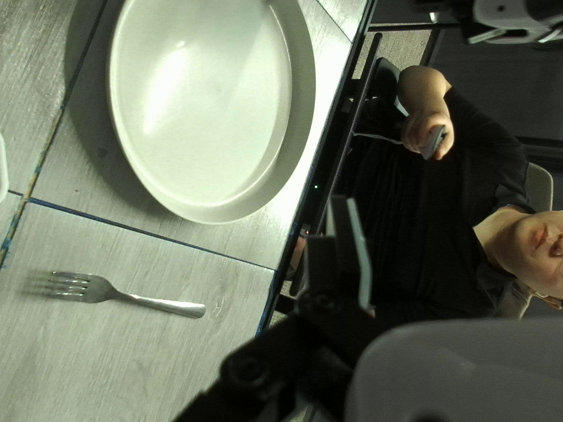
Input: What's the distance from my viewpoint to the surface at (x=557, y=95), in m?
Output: Somewhere near 2.086m.
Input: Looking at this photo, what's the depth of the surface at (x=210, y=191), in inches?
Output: Depth: 18.6in.
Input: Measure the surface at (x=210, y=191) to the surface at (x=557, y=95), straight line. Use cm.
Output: Estimated: 214.2cm.
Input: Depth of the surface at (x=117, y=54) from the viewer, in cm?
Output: 37.3cm, roughly.
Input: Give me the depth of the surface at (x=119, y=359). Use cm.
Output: 43.1cm or so.
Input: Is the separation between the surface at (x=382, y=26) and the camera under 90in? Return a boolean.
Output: true
